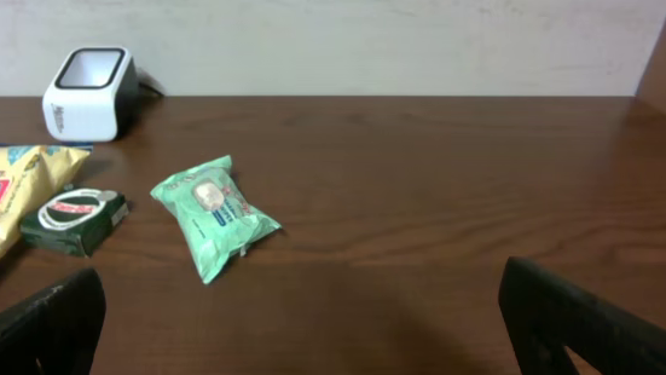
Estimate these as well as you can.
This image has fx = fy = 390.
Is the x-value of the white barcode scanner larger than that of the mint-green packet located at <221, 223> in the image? no
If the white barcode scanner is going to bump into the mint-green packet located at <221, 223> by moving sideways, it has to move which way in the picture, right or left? right
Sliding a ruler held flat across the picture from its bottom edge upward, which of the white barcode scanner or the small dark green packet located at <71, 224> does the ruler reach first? the small dark green packet
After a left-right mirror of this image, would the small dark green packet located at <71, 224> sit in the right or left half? right
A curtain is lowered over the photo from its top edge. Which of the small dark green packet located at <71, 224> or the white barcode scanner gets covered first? the white barcode scanner
